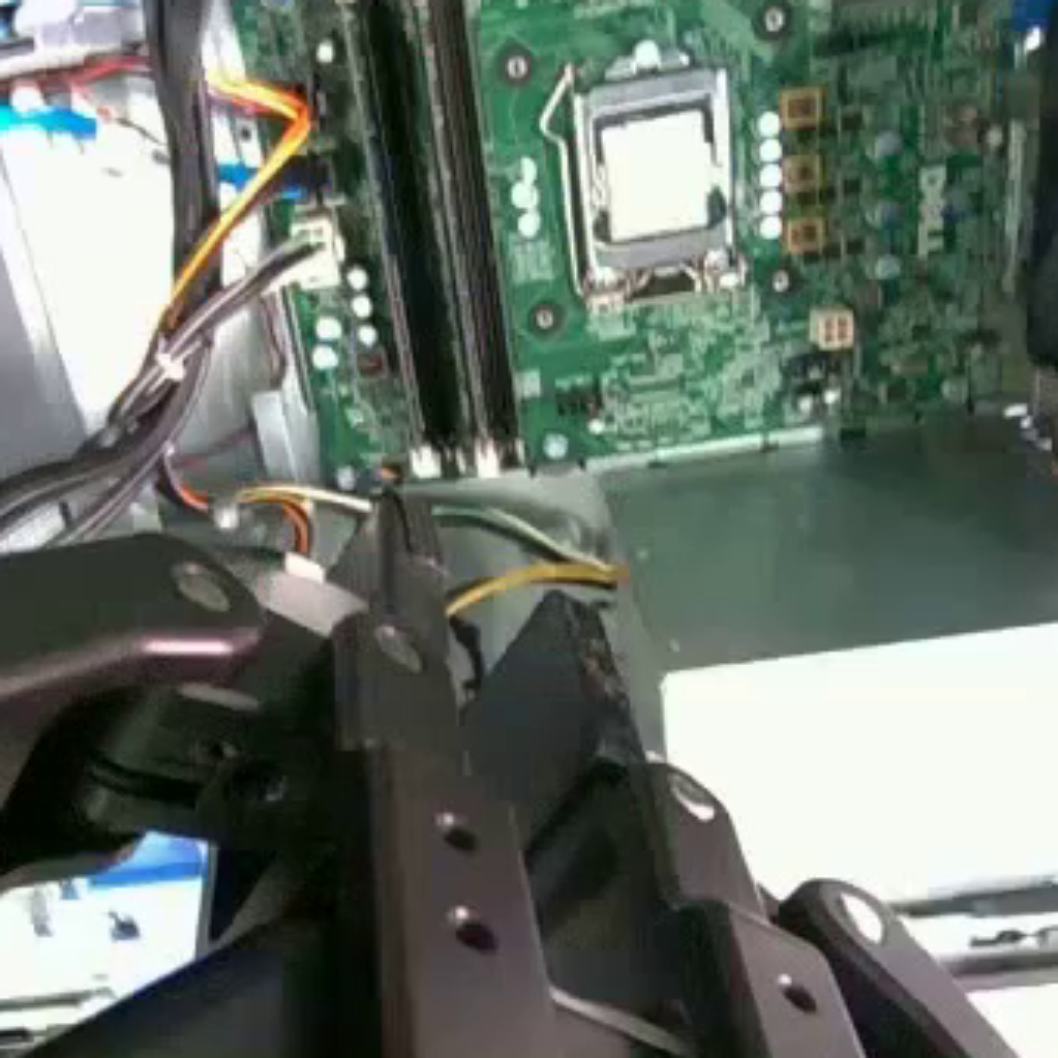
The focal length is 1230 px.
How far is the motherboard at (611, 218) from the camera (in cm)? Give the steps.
Actual span: about 17.4 cm
Edges: (277, 218), (1022, 218)
Span in the image = 1022 - 277 = 745 px
Depth = focal length * actual span / span in the image = 1230 * 17.4 / 745 = 28.7 cm
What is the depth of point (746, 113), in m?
0.27
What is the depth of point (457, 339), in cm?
30.0
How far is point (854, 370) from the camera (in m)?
0.30
